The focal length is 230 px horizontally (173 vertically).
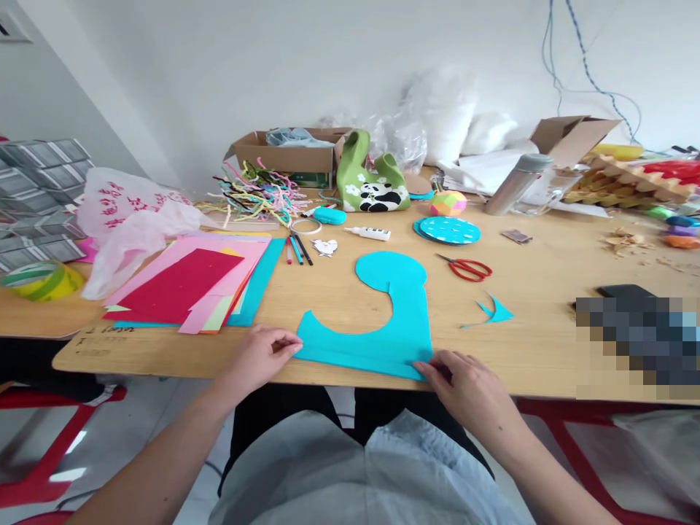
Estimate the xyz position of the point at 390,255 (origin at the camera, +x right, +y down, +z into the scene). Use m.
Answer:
(0.092, -0.020, 0.546)

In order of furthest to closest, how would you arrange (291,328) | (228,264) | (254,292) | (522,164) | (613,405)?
(613,405) > (522,164) > (228,264) > (254,292) > (291,328)

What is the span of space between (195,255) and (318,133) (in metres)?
0.78

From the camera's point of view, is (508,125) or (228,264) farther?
(508,125)

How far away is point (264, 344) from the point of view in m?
0.29

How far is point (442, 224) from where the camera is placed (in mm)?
641

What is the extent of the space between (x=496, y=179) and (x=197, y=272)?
3.238 feet

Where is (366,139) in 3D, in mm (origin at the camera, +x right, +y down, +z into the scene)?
(43, -462, 654)

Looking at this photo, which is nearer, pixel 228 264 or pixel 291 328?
pixel 291 328

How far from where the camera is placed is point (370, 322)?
396mm

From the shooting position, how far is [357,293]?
44.4 cm

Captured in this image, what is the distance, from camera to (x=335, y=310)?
1.339ft

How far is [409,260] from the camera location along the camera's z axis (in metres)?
0.53

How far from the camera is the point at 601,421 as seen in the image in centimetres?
72.5

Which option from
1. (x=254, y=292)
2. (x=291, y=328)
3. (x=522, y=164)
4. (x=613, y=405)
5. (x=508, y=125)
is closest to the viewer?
(x=291, y=328)

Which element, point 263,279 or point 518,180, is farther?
point 518,180

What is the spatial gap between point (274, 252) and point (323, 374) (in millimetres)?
345

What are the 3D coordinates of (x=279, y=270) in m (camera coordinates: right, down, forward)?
(-0.156, 0.025, 0.483)

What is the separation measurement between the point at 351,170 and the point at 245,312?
582 mm

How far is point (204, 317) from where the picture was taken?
14.71 inches

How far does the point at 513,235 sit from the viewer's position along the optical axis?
2.096ft

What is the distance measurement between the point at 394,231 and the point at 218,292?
0.47 meters

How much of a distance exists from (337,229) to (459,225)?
321mm
